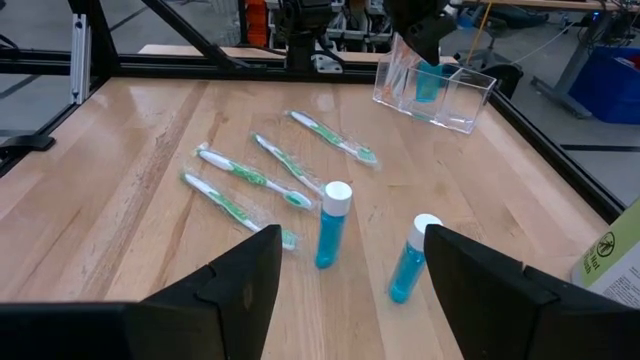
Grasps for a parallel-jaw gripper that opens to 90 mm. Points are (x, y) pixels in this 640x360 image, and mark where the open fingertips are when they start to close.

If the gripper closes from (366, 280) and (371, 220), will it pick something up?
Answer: No

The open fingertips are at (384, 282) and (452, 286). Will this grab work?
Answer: No

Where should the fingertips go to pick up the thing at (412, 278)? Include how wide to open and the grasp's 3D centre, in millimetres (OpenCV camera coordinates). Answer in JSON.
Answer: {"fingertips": [[392, 250], [439, 251]], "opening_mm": 38, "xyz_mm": [74, 55, 254]}

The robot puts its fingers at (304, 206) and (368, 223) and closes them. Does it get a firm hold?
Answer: Yes

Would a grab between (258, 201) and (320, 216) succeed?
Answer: No

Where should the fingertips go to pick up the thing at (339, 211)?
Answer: [[309, 215], [360, 221]]

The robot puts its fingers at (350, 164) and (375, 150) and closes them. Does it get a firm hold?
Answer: Yes

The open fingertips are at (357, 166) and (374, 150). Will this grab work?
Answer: Yes

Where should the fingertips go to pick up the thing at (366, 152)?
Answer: [[348, 164], [378, 150]]

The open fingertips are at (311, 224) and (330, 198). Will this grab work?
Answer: No

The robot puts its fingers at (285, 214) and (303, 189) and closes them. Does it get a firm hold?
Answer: Yes

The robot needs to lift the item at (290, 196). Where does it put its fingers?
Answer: [[276, 214], [314, 191]]

